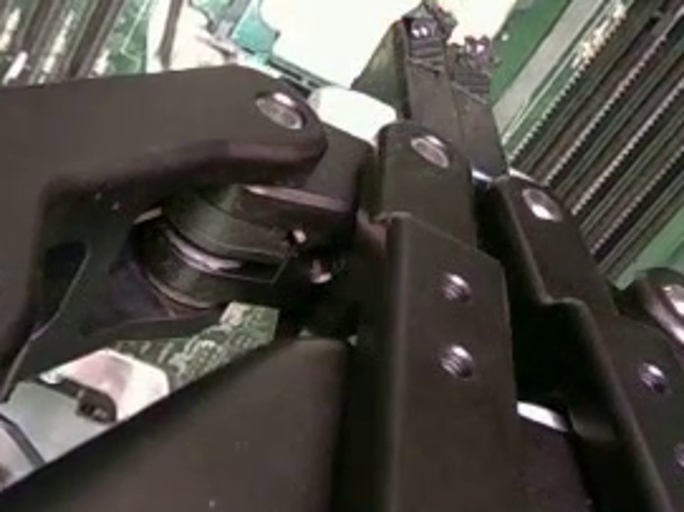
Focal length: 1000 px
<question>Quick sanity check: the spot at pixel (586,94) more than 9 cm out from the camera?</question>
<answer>Yes</answer>
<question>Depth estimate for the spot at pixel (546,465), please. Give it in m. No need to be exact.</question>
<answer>0.09 m</answer>
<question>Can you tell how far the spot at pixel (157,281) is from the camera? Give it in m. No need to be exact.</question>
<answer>0.11 m</answer>
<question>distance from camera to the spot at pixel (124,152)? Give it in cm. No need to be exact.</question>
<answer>10 cm</answer>
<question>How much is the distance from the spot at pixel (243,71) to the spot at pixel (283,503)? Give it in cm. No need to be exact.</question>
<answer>6 cm</answer>
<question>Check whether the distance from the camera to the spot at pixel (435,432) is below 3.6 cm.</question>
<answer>No</answer>
